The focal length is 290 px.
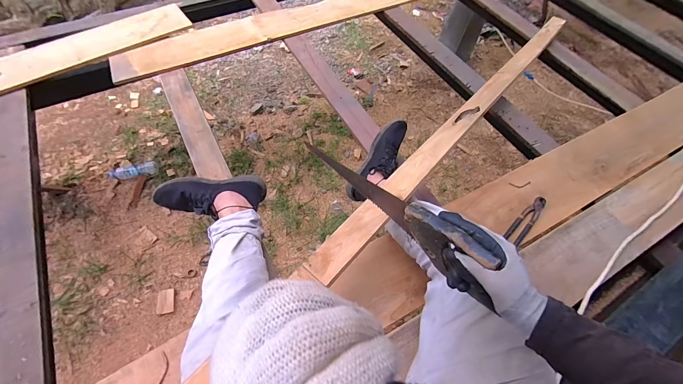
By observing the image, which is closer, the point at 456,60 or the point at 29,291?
the point at 29,291

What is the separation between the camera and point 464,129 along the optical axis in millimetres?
789

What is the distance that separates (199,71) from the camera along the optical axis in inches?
89.81

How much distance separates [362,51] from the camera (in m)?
2.54

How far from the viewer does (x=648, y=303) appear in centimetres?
68.3

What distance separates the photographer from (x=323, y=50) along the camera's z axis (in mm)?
2572

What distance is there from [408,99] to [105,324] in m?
2.29

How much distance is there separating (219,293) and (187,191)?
30.5 cm

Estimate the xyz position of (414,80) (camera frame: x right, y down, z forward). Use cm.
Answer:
(58.9, -89.7, 235.4)

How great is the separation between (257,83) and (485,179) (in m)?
1.81

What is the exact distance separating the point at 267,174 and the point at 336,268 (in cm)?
139.9

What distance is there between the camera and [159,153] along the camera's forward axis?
1.85m

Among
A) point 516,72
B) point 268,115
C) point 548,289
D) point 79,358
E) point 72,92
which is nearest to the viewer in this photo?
point 548,289

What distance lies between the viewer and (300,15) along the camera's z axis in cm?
133.2

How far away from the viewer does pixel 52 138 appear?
1.87 meters

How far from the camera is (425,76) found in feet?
7.68

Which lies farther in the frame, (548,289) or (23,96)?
(23,96)

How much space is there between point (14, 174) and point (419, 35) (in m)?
1.52

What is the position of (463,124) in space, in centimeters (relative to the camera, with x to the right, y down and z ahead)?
(33.4, -18.4, 80.0)

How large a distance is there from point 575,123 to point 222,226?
2.69 metres

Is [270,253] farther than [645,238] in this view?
Yes

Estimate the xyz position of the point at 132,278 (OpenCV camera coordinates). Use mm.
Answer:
(-1063, 440, 1486)

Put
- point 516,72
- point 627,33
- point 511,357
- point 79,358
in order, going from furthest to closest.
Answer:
point 627,33 → point 79,358 → point 516,72 → point 511,357
